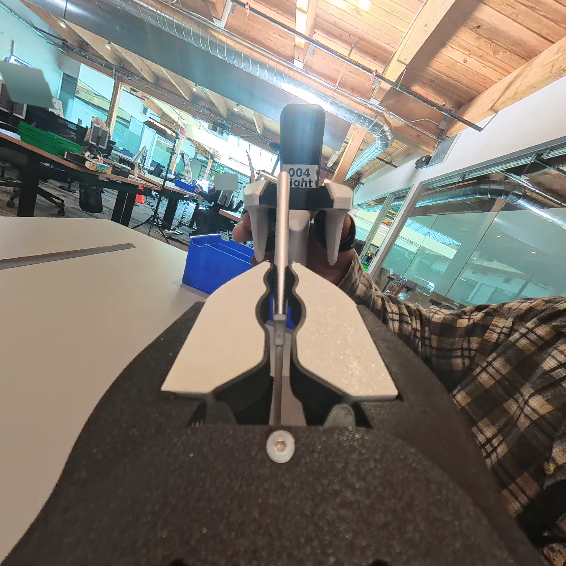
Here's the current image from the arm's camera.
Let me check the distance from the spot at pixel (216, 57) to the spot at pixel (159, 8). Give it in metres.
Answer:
About 0.79 meters
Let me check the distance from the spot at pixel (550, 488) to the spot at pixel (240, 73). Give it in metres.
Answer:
About 4.90 meters
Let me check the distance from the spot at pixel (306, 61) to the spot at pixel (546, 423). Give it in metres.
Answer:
About 4.79 meters
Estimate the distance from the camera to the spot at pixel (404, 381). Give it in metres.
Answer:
About 0.07 meters
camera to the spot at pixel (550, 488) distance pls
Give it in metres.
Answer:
About 0.23 meters
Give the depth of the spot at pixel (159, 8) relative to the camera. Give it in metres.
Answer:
About 3.09 meters
